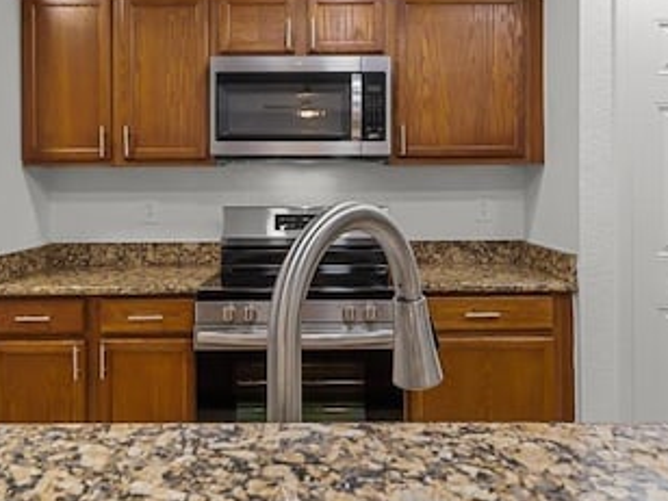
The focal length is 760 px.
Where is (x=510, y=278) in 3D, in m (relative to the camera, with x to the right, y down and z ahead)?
(0.72, 0.11, 3.16)

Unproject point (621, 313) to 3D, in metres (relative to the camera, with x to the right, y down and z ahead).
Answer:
(1.09, 0.23, 2.93)

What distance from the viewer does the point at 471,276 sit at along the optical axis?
323 centimetres

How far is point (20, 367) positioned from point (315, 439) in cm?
262

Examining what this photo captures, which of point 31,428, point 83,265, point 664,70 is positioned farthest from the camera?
point 83,265

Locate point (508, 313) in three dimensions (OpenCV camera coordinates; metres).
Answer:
(0.67, 0.24, 2.99)

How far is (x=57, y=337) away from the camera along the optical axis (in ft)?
9.66

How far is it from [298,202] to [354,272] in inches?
21.4

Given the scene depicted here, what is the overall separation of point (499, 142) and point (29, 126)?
204 centimetres

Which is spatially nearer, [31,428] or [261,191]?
[31,428]

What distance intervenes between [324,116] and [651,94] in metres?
1.30

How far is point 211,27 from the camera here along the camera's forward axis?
10.7 ft

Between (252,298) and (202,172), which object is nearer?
(252,298)

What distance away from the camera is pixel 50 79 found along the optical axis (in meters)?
3.22

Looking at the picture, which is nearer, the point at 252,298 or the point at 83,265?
the point at 252,298

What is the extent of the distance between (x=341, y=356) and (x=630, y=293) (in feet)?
3.70

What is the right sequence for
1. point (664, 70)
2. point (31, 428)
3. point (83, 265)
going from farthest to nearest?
point (83, 265)
point (664, 70)
point (31, 428)

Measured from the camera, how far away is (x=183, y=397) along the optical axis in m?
2.99

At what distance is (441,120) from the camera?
3.31 meters

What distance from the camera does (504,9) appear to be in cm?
325

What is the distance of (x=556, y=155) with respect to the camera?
313 centimetres

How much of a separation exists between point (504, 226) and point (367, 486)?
129 inches

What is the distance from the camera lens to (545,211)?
331 cm
